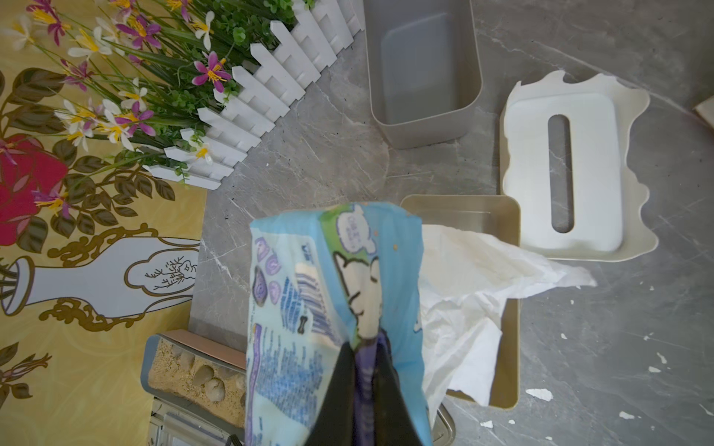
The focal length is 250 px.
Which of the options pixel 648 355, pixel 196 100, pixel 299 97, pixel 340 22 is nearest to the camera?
pixel 648 355

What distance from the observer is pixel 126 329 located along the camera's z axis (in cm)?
41.8

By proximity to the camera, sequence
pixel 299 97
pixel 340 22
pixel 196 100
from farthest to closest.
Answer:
pixel 299 97, pixel 340 22, pixel 196 100

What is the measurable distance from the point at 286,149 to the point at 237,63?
13.4cm

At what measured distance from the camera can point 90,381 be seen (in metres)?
0.381

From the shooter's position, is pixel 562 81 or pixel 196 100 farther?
pixel 196 100

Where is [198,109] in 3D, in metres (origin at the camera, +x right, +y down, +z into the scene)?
(-0.217, -0.136, 0.337)

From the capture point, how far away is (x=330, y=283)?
0.086m

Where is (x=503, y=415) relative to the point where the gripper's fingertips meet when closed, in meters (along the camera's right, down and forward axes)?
(0.174, 0.174, 0.203)

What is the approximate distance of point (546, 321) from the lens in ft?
0.964

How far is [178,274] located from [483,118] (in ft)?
1.933

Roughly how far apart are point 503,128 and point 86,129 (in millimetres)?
504

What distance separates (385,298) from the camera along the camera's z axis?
3.59 inches

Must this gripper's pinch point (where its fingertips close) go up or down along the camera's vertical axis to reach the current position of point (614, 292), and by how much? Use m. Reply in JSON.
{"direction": "down", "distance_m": 0.028}

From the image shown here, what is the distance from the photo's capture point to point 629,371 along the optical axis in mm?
266

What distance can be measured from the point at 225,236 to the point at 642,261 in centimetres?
58.6

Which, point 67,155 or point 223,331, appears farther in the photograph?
point 223,331

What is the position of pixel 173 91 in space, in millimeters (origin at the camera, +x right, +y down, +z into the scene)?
(-236, -149, 317)

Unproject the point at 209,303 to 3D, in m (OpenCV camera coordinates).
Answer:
(-0.273, 0.150, 0.456)

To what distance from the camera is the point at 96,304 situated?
0.379 meters

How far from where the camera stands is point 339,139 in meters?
0.400

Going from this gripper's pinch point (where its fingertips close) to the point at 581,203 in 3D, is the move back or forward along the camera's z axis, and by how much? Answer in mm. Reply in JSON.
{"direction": "forward", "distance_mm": 197}

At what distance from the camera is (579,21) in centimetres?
31.1

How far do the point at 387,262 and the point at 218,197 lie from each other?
0.471 m

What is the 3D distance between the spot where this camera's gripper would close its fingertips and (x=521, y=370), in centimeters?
30.5

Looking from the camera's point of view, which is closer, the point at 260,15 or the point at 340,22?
the point at 260,15

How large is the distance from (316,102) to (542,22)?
1.086 ft
